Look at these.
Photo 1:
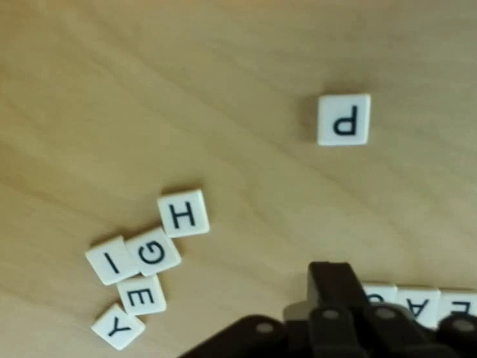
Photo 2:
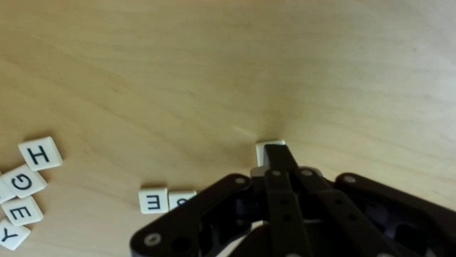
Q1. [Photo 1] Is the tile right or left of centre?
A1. right

